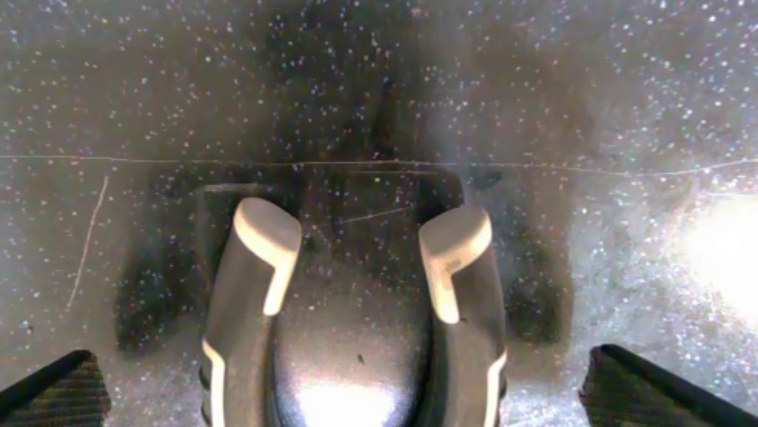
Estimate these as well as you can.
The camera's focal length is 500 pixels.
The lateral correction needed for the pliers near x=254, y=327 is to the left.
